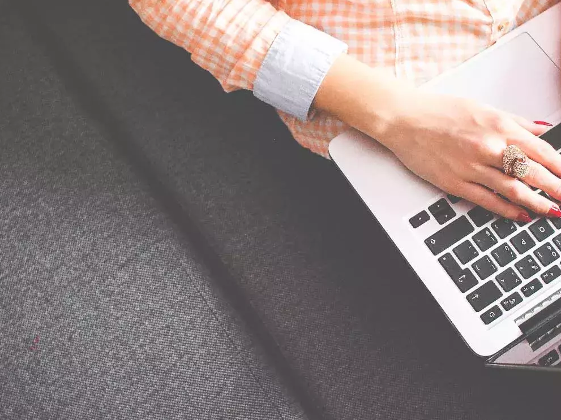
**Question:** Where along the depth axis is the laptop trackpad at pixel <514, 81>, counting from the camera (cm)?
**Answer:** 66.5 centimetres

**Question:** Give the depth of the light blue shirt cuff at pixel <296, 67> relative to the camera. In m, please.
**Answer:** 0.658 metres

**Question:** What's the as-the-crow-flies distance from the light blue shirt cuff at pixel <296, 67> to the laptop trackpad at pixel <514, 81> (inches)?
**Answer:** 7.4 inches

